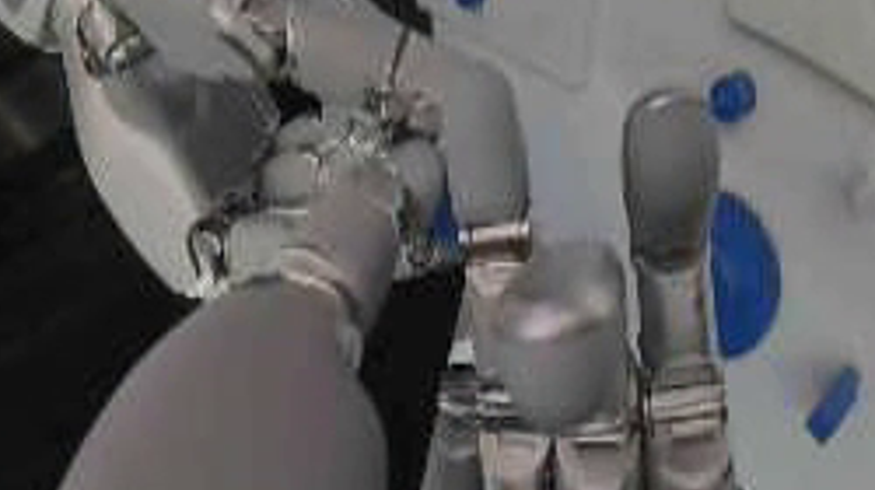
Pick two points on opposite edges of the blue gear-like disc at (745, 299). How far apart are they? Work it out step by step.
Real size: about 4.7 cm
Edges: (745, 201), (745, 355)
Size in pixels = 355 - 201 = 154 px
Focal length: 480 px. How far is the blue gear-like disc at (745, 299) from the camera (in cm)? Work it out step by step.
Depth = focal length * real size / size in pixels = 480 * 4.7 / 154 = 14.6 cm
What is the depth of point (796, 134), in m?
0.124
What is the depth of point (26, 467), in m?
0.685
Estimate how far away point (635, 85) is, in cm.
17.4
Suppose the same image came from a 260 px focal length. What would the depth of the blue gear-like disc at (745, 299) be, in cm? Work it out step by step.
Depth = focal length * real size / size in pixels = 260 * 4.7 / 154 = 7.9 cm
